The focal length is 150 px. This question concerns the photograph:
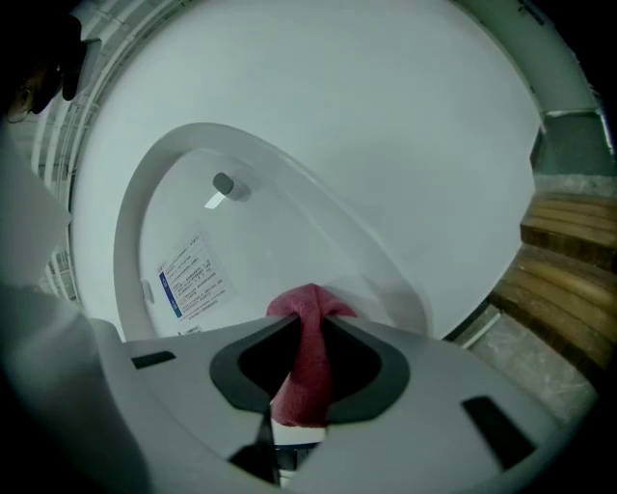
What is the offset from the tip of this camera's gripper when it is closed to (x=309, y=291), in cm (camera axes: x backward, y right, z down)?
(-0.8, 0.7, -1.5)

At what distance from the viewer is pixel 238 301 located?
0.161 m

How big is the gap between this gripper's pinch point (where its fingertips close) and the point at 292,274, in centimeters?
5.1

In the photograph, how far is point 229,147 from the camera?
15.9 cm

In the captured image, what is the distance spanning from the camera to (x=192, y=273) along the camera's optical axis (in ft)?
0.555

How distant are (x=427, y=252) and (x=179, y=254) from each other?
1.083ft

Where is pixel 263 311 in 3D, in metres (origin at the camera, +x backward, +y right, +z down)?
(-0.156, -0.053, 0.077)

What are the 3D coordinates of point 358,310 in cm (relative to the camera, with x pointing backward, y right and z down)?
(-14.4, 5.2, 7.0)

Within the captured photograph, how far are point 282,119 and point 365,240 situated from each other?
0.650ft

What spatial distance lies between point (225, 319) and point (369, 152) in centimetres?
28.0

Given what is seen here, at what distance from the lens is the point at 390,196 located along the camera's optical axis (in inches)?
5.89

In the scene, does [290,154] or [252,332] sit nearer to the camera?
[252,332]

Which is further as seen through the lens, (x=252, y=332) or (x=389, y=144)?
(x=389, y=144)

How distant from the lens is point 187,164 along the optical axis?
0.168 metres

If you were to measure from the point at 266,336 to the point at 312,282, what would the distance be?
0.084m

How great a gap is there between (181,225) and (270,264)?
15.3 centimetres

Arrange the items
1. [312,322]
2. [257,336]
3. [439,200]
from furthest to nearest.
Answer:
[439,200]
[312,322]
[257,336]

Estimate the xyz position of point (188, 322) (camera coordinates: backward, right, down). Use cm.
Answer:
(-17.3, -19.0, 12.1)

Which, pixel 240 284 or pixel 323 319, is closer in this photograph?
pixel 323 319

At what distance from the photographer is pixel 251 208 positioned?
154mm

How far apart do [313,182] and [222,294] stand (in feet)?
0.577

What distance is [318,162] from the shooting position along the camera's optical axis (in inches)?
6.25

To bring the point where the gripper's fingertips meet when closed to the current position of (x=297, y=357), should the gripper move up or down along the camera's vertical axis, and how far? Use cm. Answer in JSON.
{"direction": "down", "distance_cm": 3.3}

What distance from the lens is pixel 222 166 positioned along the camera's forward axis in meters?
0.158

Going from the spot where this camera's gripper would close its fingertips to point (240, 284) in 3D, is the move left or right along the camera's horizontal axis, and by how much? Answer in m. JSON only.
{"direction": "left", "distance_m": 0.075}

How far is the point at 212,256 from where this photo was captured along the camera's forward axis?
0.537 ft

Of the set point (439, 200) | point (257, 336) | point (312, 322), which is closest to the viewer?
point (257, 336)
